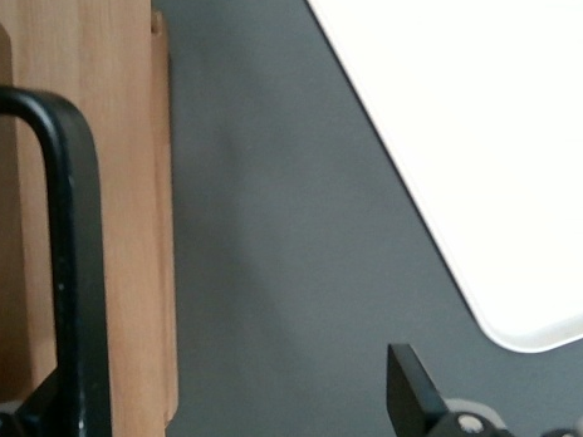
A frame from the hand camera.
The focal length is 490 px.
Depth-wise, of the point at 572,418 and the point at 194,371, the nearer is the point at 572,418.
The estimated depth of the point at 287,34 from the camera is 36cm.
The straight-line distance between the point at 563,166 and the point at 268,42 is 23cm.
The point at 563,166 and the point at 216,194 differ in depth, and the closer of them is the point at 563,166.
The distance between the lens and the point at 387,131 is 36cm.
